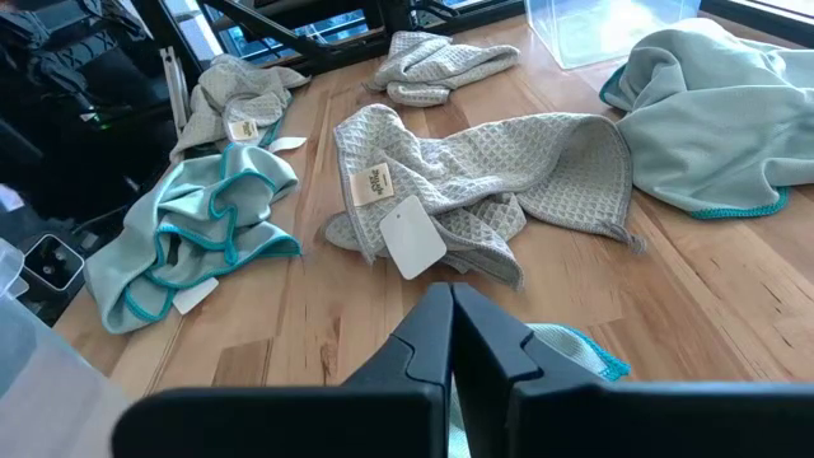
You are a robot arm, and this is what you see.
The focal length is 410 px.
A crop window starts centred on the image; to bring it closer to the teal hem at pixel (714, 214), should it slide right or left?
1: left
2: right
2: right
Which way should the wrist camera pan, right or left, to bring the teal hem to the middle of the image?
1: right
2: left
1: right
